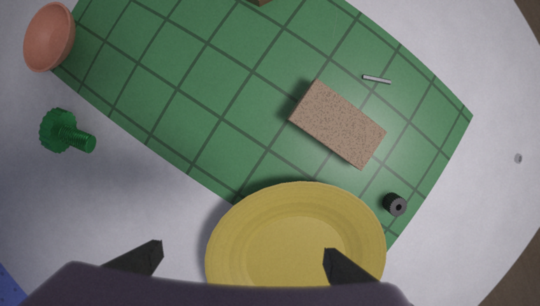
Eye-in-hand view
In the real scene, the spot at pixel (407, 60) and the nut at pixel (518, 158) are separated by 22.6 cm, point to point.
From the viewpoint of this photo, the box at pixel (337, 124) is 23.5 cm away.
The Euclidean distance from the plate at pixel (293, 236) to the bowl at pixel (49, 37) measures 37.4 cm.
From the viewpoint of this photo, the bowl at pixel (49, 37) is 23.4 cm away.
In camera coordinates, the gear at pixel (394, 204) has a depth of 25.2 cm.
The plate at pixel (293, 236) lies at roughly 27.2 cm from the camera.
